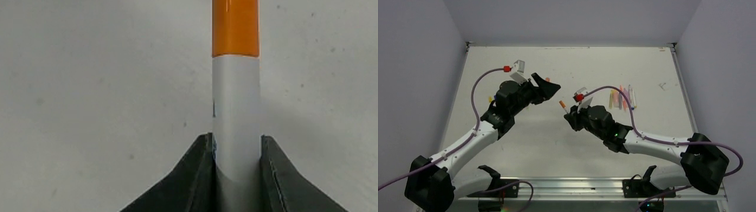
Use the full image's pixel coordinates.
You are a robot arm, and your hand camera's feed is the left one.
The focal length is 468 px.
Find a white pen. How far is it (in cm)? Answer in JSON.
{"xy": [237, 96], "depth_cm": 11.5}
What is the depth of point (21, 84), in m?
0.34
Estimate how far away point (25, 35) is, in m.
0.35
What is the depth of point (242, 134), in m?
0.11
